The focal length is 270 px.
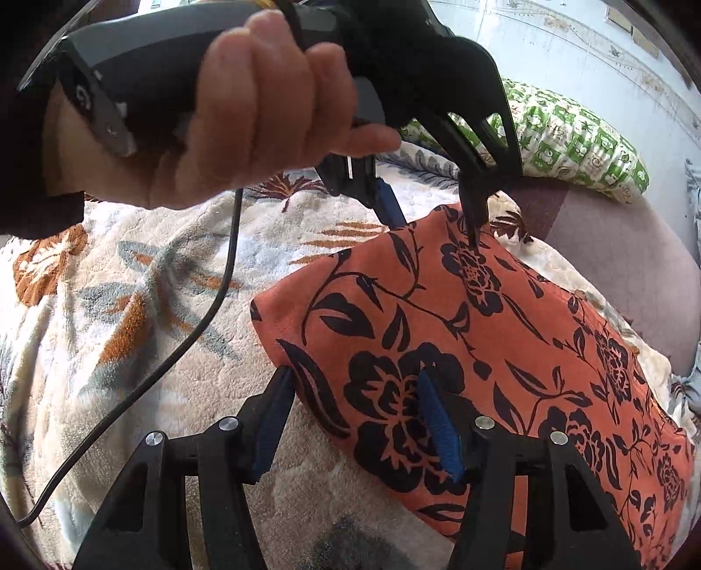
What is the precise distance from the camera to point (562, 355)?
0.155 meters

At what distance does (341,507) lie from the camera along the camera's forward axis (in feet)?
0.327

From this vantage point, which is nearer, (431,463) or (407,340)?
(431,463)

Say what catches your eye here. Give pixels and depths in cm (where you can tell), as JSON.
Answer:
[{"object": "plush leaf-patterned blanket", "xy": [145, 333], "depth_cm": 12.3}, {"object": "mauve sheet", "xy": [614, 246]}, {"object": "black cable", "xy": [221, 290]}]

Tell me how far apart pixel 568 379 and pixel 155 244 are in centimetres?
33.1

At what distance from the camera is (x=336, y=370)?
4.41 inches

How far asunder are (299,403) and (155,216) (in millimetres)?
223

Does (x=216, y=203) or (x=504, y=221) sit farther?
(x=504, y=221)

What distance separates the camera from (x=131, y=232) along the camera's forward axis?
177 mm

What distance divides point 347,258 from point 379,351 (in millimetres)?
51

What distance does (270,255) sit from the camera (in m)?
0.195

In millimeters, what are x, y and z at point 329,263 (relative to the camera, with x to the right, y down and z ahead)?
(-13, -19, 136)

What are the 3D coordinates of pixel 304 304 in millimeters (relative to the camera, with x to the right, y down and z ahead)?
(-23, 2, 123)

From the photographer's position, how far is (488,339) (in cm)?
15.4

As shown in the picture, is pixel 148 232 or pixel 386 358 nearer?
pixel 386 358

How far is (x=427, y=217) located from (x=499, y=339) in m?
0.100

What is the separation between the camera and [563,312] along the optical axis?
180 millimetres

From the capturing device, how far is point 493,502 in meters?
0.044
